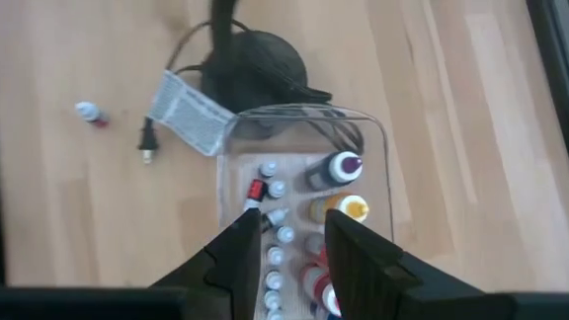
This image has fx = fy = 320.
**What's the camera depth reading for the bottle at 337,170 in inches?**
11.6in

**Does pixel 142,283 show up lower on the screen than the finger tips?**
Yes

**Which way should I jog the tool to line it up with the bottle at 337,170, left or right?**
Right

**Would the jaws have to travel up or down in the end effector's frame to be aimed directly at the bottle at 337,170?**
Down

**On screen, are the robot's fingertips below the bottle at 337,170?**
Yes

